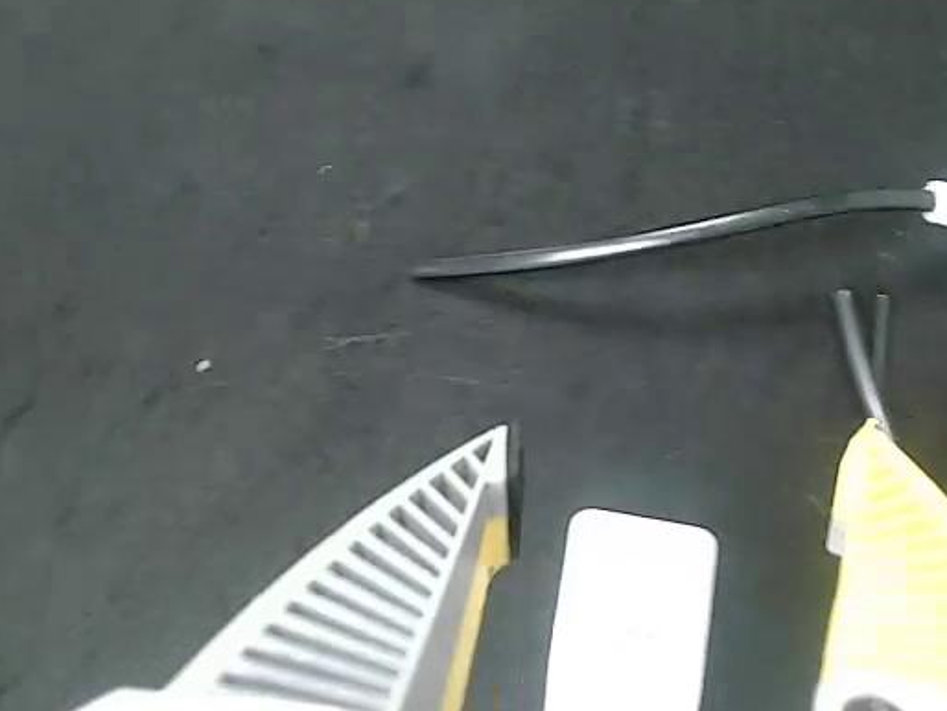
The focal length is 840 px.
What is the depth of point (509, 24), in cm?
22.3
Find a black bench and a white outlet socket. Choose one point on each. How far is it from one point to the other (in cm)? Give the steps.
Black bench: at (271, 109), depth ≈ 21.7 cm
White outlet socket: at (627, 634), depth ≈ 16.5 cm
Gap in the image plane ≈ 14.6 cm
Depth gap = 21.7 - 16.5 = 5.2 cm
Total distance = √(gap in the image plane² + depth gap²) = √(14.6² + 5.2²) = 15.5 cm
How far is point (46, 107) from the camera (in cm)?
21.7
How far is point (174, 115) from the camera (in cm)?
21.7
